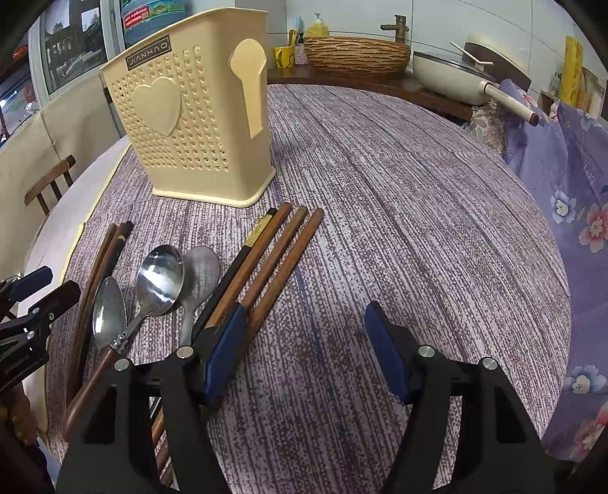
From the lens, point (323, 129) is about 28.9 centimetres away.
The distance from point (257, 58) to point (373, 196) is 15.0 centimetres.
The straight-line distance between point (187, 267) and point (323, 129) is 24.7 centimetres.
